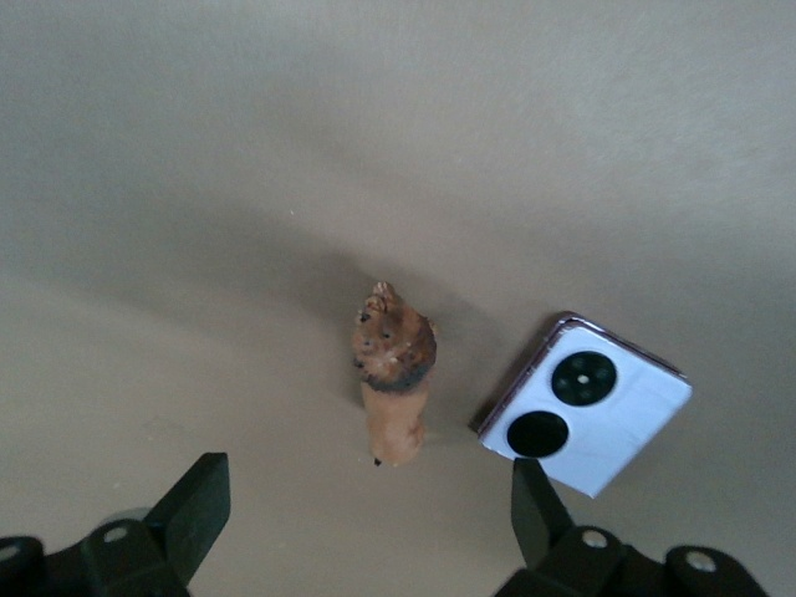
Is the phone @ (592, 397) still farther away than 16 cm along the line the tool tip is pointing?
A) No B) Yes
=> A) No
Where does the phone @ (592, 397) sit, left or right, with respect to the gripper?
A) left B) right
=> B) right
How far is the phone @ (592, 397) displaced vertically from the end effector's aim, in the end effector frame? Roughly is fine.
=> 1 cm up
